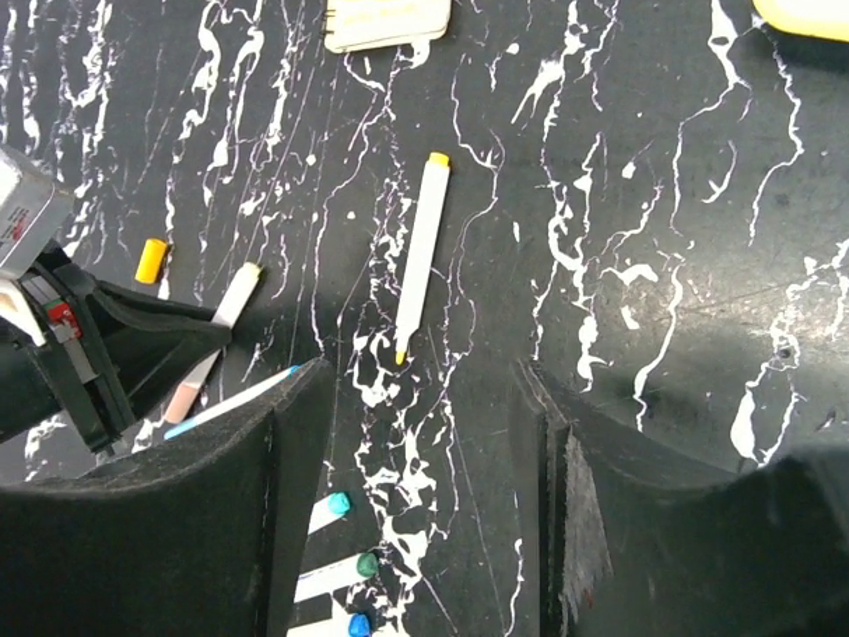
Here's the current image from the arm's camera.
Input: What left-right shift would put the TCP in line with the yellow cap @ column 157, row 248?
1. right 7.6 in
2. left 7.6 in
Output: 2
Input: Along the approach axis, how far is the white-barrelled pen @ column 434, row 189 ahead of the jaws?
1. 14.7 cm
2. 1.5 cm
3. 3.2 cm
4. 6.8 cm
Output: 1
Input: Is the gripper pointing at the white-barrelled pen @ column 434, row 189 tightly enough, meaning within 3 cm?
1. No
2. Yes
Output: 1
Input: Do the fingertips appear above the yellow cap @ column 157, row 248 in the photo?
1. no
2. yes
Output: 1
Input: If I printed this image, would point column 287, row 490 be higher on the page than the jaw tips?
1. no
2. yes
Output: 1
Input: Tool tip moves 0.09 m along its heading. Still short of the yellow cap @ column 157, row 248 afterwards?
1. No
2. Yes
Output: 2
